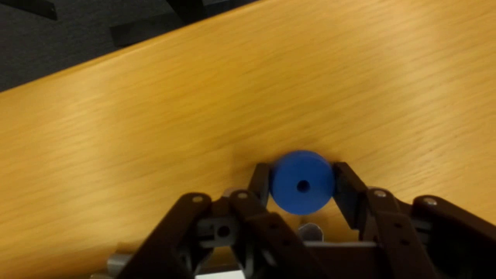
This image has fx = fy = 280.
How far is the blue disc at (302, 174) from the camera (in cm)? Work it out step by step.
True span: about 3.7 cm
Endpoints: (302, 150), (302, 215)
Span in the image = 215 - 150 = 65 px
Distance = focal length * true span / span in the image = 280 * 3.7 / 65 = 15.9 cm
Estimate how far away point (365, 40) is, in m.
0.156
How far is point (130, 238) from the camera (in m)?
0.173
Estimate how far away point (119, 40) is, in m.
0.965
